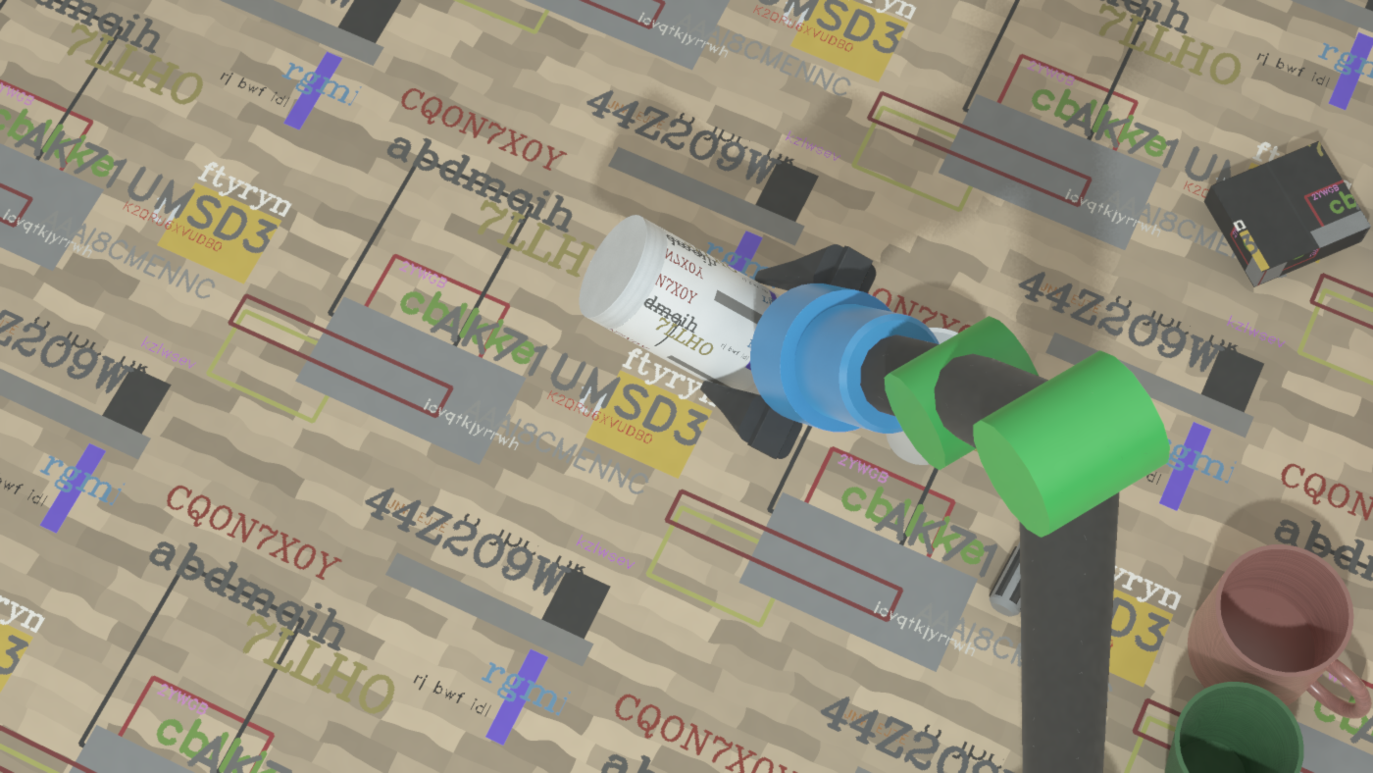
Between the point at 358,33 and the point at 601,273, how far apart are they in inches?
16.92

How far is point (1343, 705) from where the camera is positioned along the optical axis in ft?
4.92

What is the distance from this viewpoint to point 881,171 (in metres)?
1.68

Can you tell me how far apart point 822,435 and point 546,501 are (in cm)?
19.3

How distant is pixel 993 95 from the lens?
170.4 centimetres

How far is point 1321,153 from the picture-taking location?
1655mm

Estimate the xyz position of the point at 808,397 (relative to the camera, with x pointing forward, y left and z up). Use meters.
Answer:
(1.271, -0.066, -0.006)

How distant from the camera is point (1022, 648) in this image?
3.678ft

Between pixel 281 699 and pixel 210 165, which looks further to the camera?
pixel 210 165

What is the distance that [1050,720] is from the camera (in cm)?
114.9

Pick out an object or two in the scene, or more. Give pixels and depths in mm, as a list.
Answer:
- bottle (676, 302): 1364 mm

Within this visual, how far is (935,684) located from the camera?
5.061 feet

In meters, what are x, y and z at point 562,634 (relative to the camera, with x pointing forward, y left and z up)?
(1.556, 0.082, -0.164)

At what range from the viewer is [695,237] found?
1.66 meters

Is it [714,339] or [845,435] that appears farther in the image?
[845,435]

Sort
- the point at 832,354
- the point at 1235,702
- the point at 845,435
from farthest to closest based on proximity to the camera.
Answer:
the point at 845,435, the point at 1235,702, the point at 832,354

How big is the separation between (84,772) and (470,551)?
286 mm

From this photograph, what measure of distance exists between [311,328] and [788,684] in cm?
41.4
